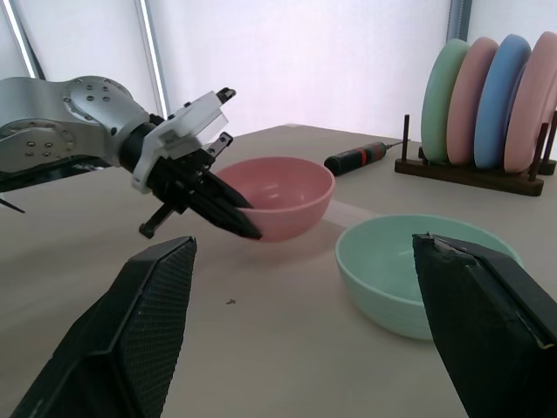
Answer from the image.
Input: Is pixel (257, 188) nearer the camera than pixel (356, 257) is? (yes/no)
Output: No.
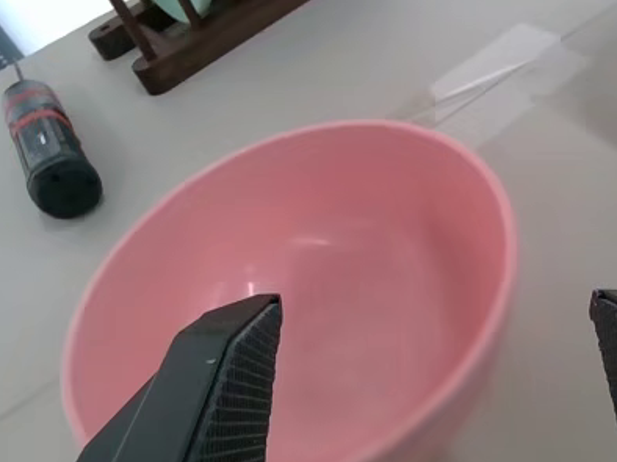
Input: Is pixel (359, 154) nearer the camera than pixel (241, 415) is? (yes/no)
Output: No.
